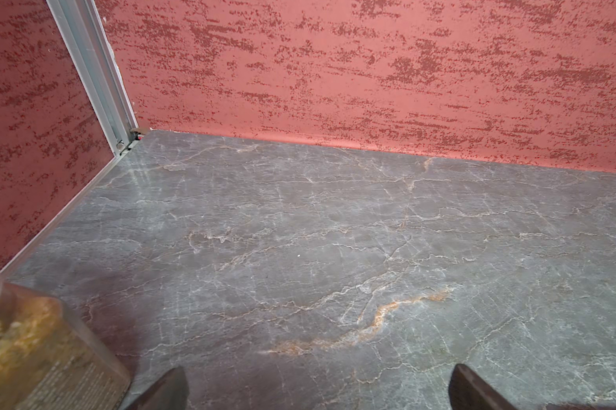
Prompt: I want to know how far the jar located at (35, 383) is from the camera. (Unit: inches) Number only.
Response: 4.3

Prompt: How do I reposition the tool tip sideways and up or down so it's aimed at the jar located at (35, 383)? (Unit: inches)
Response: 4.6 to the left and 0.6 down

